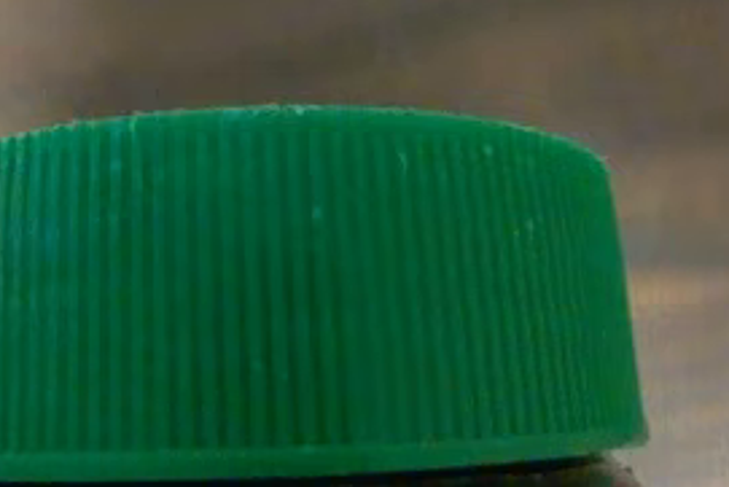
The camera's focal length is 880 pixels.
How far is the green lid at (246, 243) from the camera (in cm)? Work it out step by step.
Physical size ≈ 2.5 cm
Edge pixels: (242, 108), (253, 474)
Size in pixels = √((253 − 242)² + (474 − 108)²) = 366 px
Depth = focal length × physical size / size in pixels = 880 × 2.5 / 366 = 6.0 cm
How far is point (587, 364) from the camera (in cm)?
6.7
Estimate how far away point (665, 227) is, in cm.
14.1
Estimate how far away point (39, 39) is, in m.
0.145
